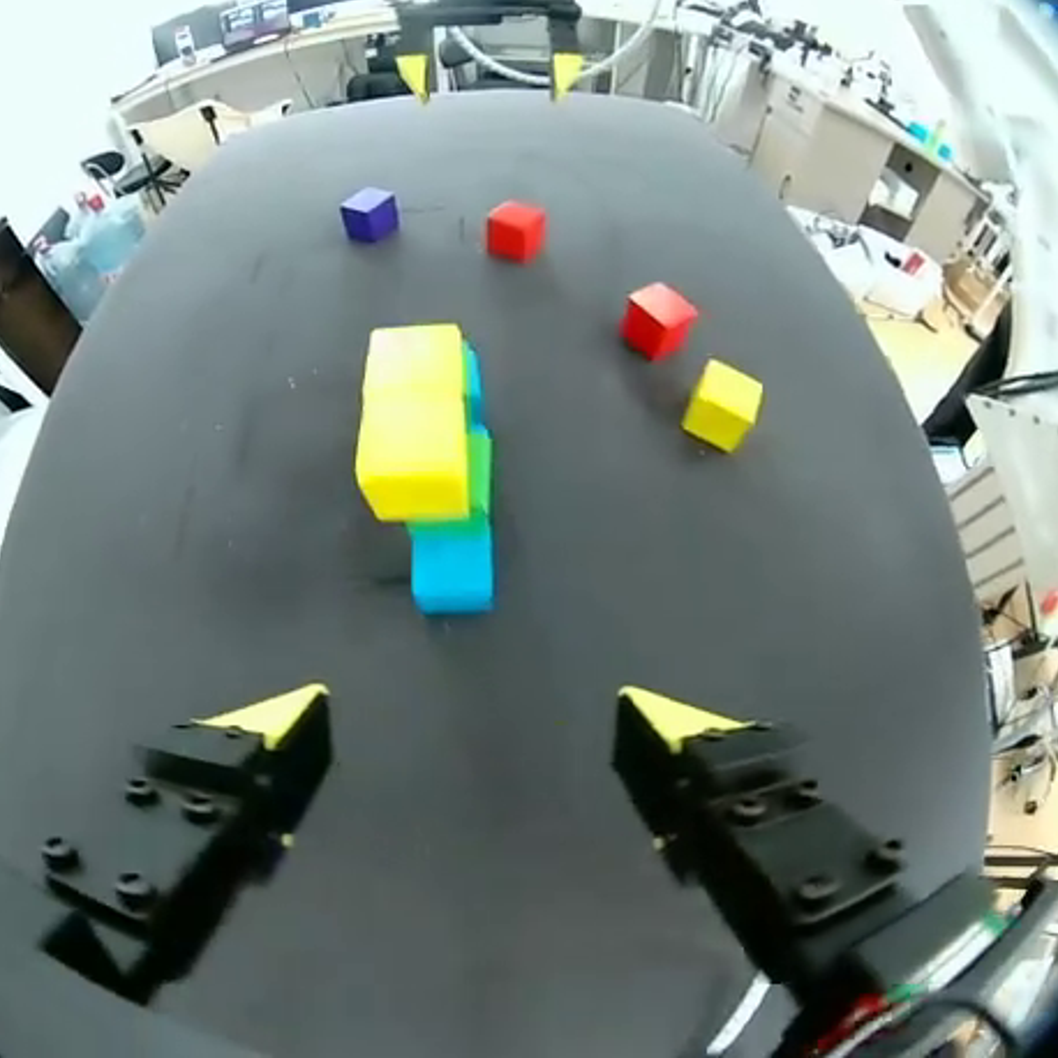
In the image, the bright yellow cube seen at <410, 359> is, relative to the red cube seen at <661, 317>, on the left.
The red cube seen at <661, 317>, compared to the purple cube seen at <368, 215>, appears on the right side in the image.
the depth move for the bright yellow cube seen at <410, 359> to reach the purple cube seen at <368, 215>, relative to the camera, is farther
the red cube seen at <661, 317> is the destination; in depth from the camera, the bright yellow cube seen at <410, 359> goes farther
